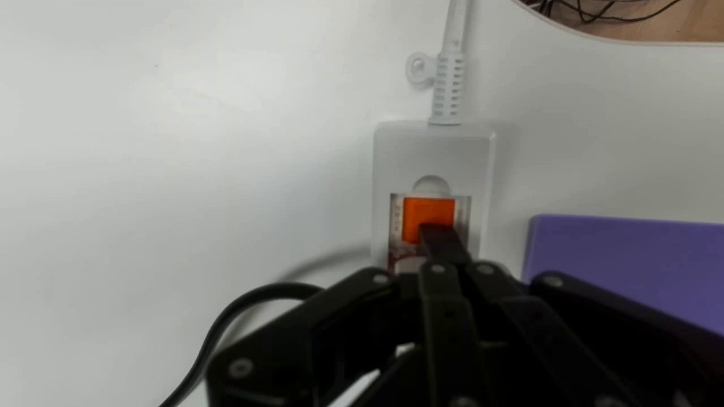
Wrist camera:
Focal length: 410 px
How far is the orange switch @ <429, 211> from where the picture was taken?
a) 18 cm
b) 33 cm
a
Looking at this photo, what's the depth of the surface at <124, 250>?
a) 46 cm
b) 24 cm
b
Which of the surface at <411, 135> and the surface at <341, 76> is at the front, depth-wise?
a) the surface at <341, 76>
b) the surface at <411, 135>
b
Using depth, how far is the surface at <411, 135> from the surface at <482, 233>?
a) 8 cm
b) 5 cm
b
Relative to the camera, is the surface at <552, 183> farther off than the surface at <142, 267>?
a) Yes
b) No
b
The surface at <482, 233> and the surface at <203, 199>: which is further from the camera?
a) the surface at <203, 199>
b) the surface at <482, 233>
a
